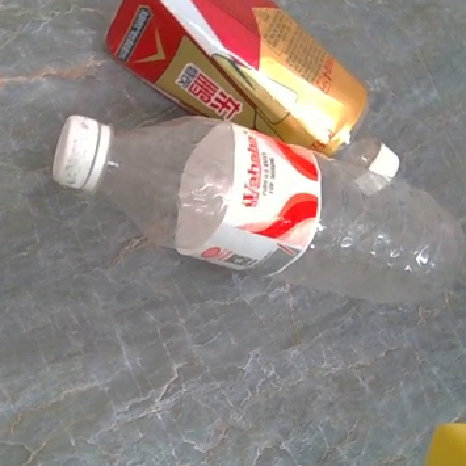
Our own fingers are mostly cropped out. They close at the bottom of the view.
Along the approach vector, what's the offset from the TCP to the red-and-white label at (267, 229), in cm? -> 14.9 centimeters
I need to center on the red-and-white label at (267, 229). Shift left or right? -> right
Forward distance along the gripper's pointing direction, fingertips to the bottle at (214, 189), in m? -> 0.147 meters
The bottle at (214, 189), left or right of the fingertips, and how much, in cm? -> right 1.9 centimeters
